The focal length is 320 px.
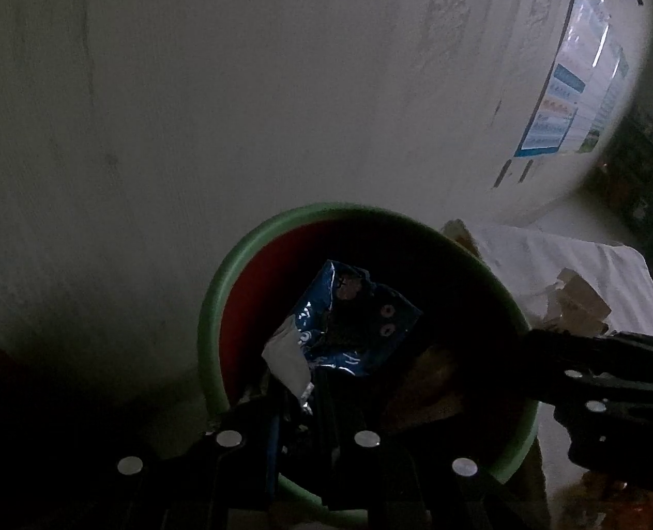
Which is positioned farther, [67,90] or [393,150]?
[393,150]

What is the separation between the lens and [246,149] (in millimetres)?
296

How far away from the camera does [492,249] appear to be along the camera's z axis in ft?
1.018

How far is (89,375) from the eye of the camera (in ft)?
1.170

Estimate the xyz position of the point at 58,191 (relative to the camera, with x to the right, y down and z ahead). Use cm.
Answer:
(-22.6, -7.3, 19.7)

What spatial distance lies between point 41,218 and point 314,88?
28.8cm

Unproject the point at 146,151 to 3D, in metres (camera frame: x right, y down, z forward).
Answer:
(-0.153, -0.104, 0.232)

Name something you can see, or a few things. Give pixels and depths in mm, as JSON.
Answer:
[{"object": "plain off-white wall", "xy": [193, 106], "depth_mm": 231}]

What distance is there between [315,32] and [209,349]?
0.925 feet

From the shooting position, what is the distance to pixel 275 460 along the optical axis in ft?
0.225

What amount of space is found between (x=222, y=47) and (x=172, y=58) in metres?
0.041

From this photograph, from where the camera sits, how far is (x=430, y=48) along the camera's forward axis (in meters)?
0.311

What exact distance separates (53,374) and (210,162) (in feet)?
1.220

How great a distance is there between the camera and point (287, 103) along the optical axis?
0.282m

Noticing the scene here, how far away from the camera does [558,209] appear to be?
1373 millimetres

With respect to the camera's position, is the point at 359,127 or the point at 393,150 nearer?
the point at 359,127

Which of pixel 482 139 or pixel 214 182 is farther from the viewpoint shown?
pixel 482 139

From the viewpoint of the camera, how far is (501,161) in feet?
2.087
